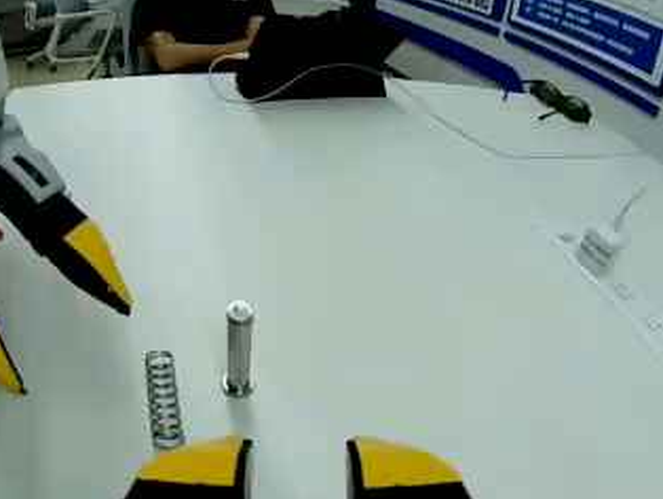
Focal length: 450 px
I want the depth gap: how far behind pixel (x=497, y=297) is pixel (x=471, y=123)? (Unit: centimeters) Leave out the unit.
31.7

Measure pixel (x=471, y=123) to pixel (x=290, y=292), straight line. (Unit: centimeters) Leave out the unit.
47.5

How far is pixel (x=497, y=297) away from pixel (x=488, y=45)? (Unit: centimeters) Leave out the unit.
285.0

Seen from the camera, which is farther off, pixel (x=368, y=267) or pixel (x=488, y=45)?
pixel (x=488, y=45)

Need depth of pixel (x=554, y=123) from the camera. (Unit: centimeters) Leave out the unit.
75.9

